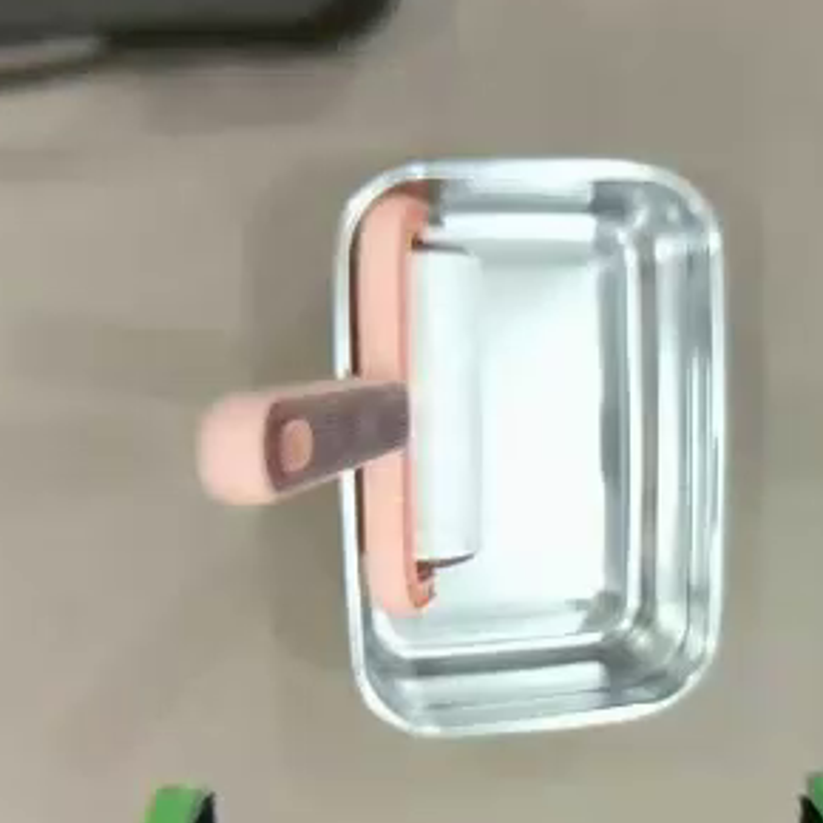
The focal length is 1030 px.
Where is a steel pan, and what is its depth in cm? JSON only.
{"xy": [532, 452], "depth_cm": 38.5}
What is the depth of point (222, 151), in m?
0.342
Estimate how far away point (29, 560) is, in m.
0.349
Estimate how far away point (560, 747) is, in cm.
40.8
